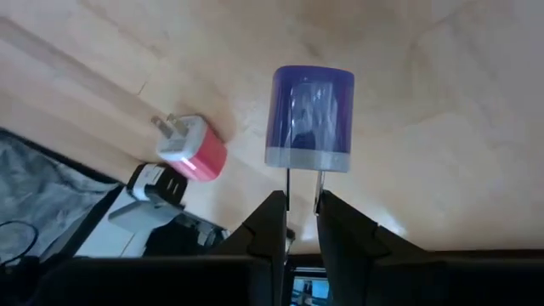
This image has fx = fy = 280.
Toward the small purple plug-in charger at (310,116) in the image: is the black adapter at (157,183) moved up or down? Answer: Up.
Which horizontal direction does the small purple plug-in charger at (310,116) take toward the black adapter at (157,183) in this image, right or left? Answer: Left.
Which horizontal direction does the small purple plug-in charger at (310,116) take toward the pink charger at (191,150) in this image, right or left? Answer: Left.
